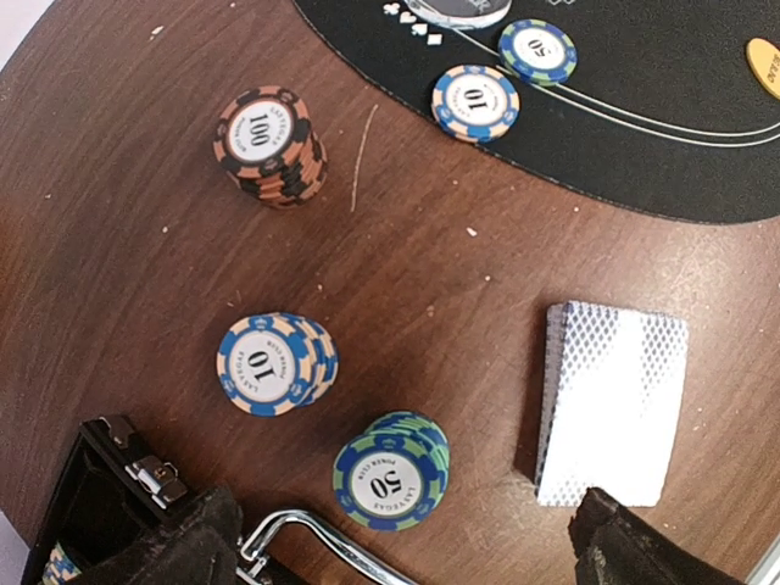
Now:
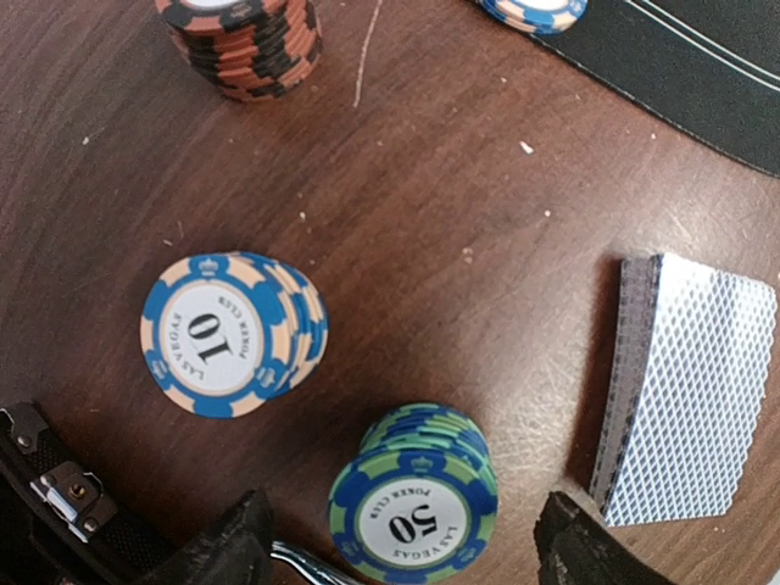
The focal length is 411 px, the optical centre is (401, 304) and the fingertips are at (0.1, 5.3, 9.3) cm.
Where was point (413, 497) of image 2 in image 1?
[385, 465]
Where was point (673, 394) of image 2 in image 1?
[585, 405]
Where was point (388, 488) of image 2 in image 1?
[368, 458]
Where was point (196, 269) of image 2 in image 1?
[253, 324]
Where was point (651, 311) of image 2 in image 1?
[561, 344]
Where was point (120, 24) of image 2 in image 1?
[181, 142]
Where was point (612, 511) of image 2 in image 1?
[542, 493]
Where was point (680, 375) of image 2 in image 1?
[590, 391]
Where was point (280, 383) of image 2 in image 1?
[305, 394]
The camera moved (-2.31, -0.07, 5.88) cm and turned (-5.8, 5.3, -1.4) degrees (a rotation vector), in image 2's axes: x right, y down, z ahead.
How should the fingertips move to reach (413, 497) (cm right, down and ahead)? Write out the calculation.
Same point in image 1: (385, 465)
Lens distortion: large, but it mostly cancels out here
Without the rotation = (385, 465) rotated by (5.8, -5.3, 1.4) degrees = (344, 419)
Parallax in y = 419 − 497 = -78 px
Pixels from centre = 419 − 304 = 115 px
Depth = (focal length × move down − pixels from centre × move ahead) ÷ parallax = (411 × (-0.07) − 115 × 5.88) ÷ (-78) = (-28.77 − 676.2) ÷ (-78) = -704.97 ÷ (-78) = 9.0 cm
Right of the camera ≈ 0.3 cm
Down from the camera ≈ 4.6 cm
Offset = (right, down, depth) − fingertips = (0.3, 4.6, 9.0) − (0.1, 5.3, 9.3) = (0.2, -0.7, -0.3) cm
Is that point where the fingertips would close? yes
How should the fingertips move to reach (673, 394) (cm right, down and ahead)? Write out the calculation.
Same point in image 1: (585, 405)
Lens distortion: too large to triangulate
Estimated depth ≈ 10.6 cm
Right of the camera ≈ 8.4 cm
Down from the camera ≈ 2.8 cm
Offset = (right, down, depth) − fingertips = (8.4, 2.8, 10.6) − (0.1, 5.3, 9.3) = (8.3, -2.5, 1.3) cm
Is that point where the fingertips would close? no
